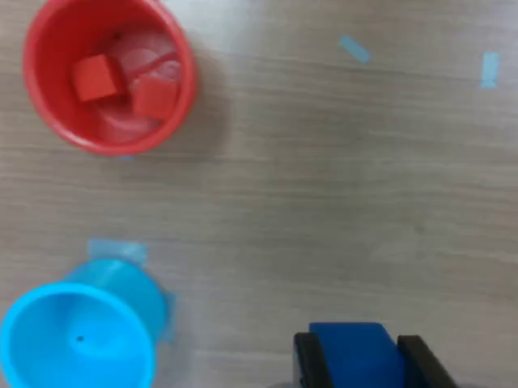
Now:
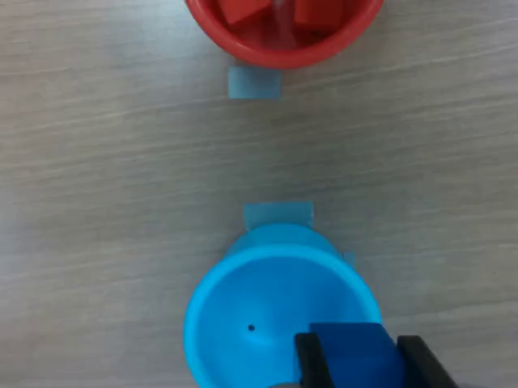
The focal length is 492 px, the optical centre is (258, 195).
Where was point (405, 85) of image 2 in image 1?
[231, 171]
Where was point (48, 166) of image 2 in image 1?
out of view
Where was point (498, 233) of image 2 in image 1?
[288, 299]
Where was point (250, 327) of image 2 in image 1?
[79, 339]
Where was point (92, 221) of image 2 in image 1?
out of view
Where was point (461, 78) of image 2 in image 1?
[275, 175]
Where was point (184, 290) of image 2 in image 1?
hidden
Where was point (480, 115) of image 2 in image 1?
[285, 206]
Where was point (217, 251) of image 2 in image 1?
[61, 272]
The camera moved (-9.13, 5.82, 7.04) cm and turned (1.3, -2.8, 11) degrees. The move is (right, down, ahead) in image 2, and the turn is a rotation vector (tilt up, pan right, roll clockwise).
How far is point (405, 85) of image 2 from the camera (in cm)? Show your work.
In image 1: (231, 171)
Lens distortion: small
Without the rotation = (231, 171) rotated by (-1.3, 2.8, -11) degrees = (252, 185)
Shift in x = 252 - 405 = -153 px
Pixels from centre = 252 - 258 = -6 px
Depth = (focal length · move right - pixels from centre · move ahead) / shift = (492 · (-9.13) - (-6) · 7.04) / (-153) = (-4491.96 - (-42.24)) / (-153) = -4449.72 / (-153) = 29.1 cm
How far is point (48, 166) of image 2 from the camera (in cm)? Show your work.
In image 1: out of view, so can't triangulate
Estimated depth ≈ 31.3 cm
